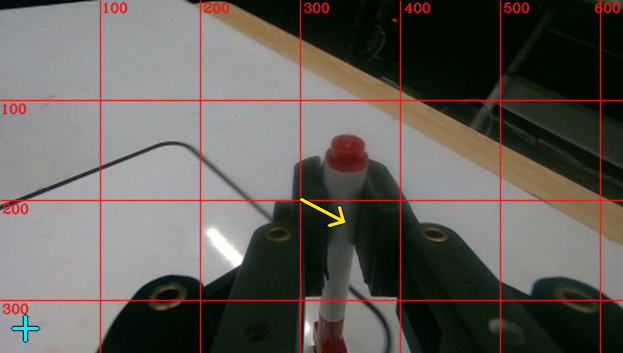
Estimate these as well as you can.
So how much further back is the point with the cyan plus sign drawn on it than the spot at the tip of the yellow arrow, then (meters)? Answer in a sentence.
The range offset of the point with the cyan plus sign drawn on it beyond the spot at the tip of the yellow arrow is 0.046 meters.
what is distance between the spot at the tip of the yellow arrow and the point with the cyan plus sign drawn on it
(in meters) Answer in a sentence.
Measured in 3D, the distance from the spot at the tip of the yellow arrow to the point with the cyan plus sign drawn on it is 0.152 meters.
